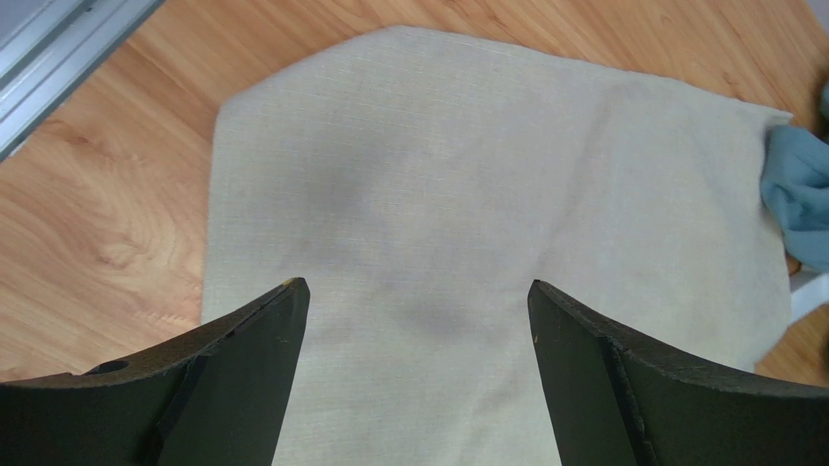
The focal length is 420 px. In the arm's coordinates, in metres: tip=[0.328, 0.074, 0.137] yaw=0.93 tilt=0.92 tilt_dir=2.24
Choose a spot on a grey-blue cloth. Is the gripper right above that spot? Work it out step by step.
Grey-blue cloth: pixel (796, 189)
Where the gripper would land: (353, 266)
Error right in the image ≈ 0.391 m
Error up in the image ≈ 0.067 m
Image right, in the arm's axes = (cos(yaw), sin(yaw)) = (cos(0.93), sin(0.93)) = (0.598, 0.802)
Image up, in the arm's axes = (-sin(yaw), cos(yaw)) = (-0.802, 0.598)
Move = error right * image right + error up * image up = 0.391 * (0.598, 0.802) + 0.067 * (-0.802, 0.598) = (0.180, 0.354) m
New position = tip + move = (0.328, 0.074) + (0.180, 0.354) = (0.508, 0.428) m
Distance to move = sqrt(0.180^2 + 0.354^2) = 0.397 m
Lined up (within 0.02 m)? 0.397 >= 0.02, so no
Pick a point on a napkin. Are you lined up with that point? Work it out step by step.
Napkin: pixel (467, 184)
Where the gripper would land: (353, 266)
Error right in the image ≈ 0.077 m
Error up in the image ≈ 0.056 m
Image right, in the arm's axes = (cos(yaw), sin(yaw)) = (cos(0.93), sin(0.93)) = (0.598, 0.802)
Image up, in the arm's axes = (-sin(yaw), cos(yaw)) = (-0.802, 0.598)
Move = error right * image right + error up * image up = 0.077 * (0.598, 0.802) + 0.056 * (-0.802, 0.598) = (0.001, 0.095) m
New position = tip + move = (0.328, 0.074) + (0.001, 0.095) = (0.329, 0.169) m
Distance to move = sqrt(0.001^2 + 0.095^2) = 0.095 m
Lined up (within 0.02 m)? 0.095 >= 0.02, so no
